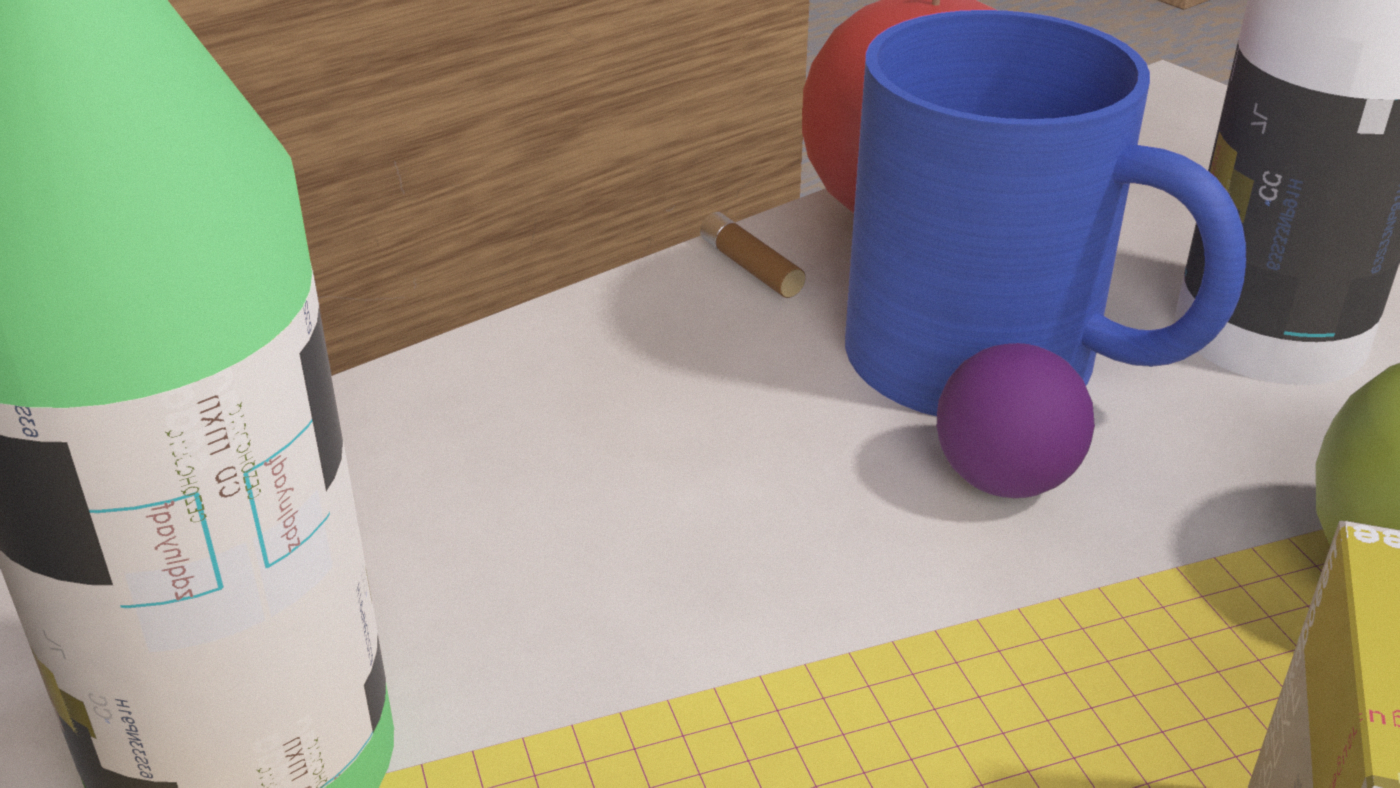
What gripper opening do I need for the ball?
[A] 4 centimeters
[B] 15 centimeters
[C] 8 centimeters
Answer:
[A]
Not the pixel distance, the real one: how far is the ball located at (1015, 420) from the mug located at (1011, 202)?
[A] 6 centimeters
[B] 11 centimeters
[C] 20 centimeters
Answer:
[A]
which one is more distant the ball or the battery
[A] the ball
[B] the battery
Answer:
[B]
